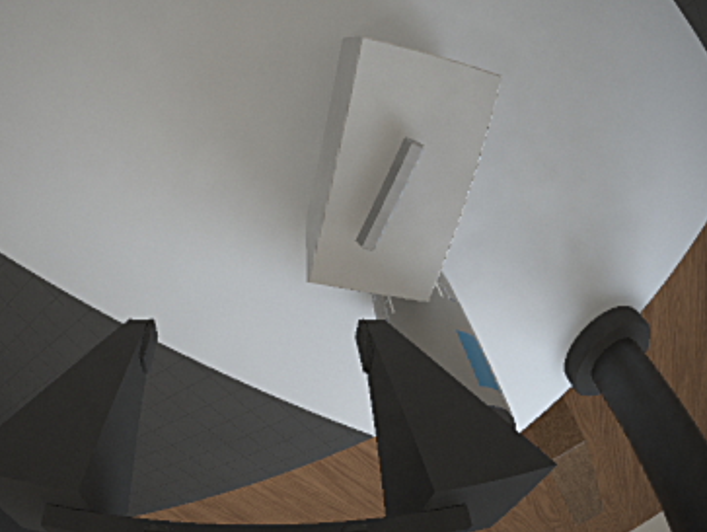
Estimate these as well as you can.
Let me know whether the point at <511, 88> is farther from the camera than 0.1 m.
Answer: yep
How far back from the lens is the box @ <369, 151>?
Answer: 0.169 m
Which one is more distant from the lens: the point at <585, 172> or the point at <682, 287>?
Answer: the point at <682, 287>
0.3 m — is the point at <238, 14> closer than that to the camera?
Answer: yep
